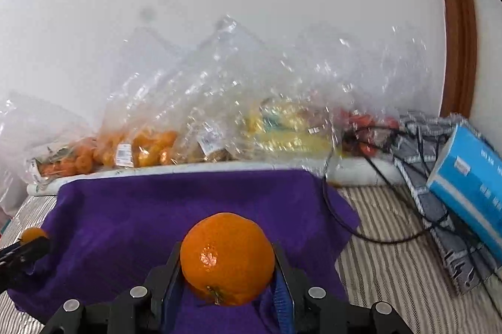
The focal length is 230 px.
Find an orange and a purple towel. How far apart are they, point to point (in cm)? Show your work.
Orange: pixel (226, 253), depth ≈ 9.1 cm
Purple towel: pixel (110, 230), depth ≈ 25.8 cm
Gap across the image ≈ 14.8 cm
Depth gap = 25.8 - 9.1 = 16.7 cm
Total distance = sqrt(gap across the image^2 + depth gap^2) = sqrt(14.8^2 + 16.7^2) = 22.3 cm
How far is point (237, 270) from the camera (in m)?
0.089
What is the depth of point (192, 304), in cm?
17.5
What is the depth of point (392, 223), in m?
0.197
